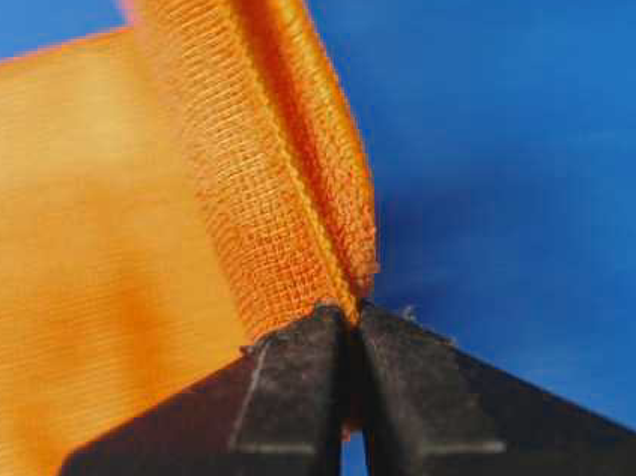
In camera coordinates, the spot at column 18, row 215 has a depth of 0.25 m.
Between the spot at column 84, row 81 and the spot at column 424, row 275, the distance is 0.11 m.
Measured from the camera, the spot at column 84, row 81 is 0.27 m away.
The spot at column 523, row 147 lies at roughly 0.28 m from the camera.
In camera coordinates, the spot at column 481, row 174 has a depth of 0.28 m.
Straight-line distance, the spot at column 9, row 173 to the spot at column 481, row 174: 0.13 m.
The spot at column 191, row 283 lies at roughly 0.25 m from the camera.
